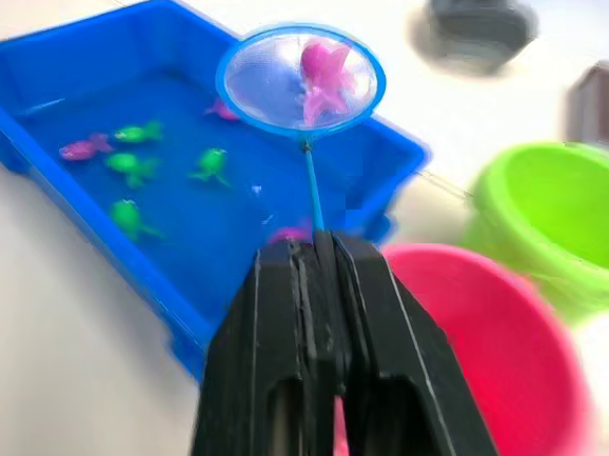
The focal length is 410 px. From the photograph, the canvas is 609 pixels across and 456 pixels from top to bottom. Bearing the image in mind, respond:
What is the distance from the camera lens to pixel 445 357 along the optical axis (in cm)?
6.1

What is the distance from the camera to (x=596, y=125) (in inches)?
16.91

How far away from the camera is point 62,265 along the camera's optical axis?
10.62 inches

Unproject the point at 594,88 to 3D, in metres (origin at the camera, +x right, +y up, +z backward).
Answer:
(0.342, 0.164, -0.485)

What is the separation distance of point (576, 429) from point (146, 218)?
26.3 centimetres

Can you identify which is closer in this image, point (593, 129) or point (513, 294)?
point (513, 294)

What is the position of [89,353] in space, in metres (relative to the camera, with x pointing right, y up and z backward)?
(-0.127, -0.074, -0.240)

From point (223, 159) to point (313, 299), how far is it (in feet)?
0.916

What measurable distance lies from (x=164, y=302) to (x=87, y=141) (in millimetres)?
204

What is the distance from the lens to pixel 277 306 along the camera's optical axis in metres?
0.063

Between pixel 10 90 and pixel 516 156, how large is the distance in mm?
373

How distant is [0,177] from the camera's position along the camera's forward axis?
306 millimetres

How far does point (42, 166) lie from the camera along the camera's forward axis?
235 mm

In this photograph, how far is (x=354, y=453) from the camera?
2.66 inches

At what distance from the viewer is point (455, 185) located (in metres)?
0.355

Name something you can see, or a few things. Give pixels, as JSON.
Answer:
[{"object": "net", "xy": [301, 80]}]

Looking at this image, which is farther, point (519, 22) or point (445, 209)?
point (519, 22)

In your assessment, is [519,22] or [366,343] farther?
[519,22]
